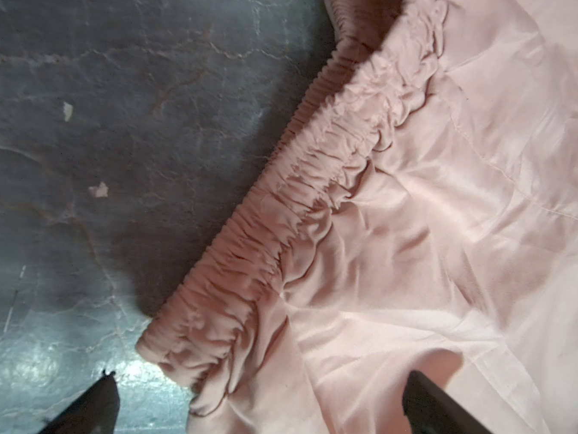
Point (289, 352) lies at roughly 12.2 centimeters from the camera.
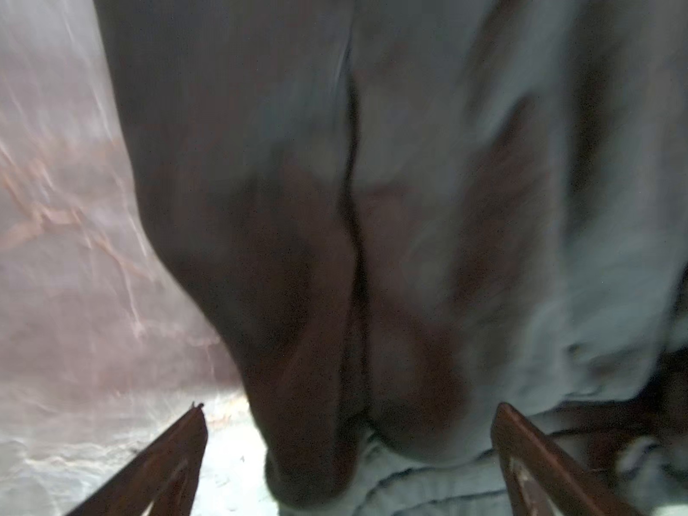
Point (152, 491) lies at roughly 7.1 centimeters from the camera.
